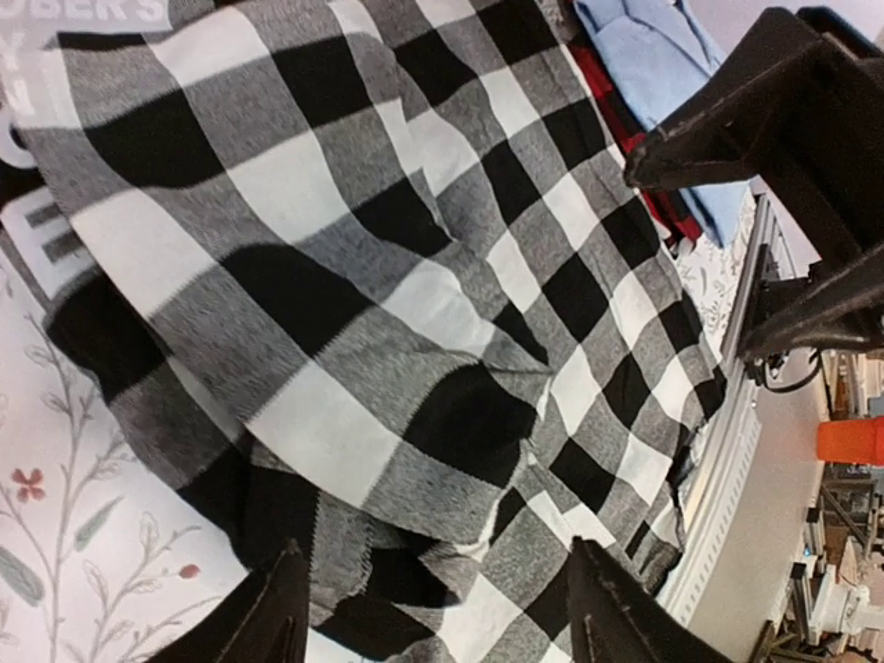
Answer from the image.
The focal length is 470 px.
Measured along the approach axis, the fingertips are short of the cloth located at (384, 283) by 9 centimeters.
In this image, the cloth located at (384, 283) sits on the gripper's left.
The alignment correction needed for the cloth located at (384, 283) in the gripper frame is 2 centimeters to the left and 3 centimeters up.
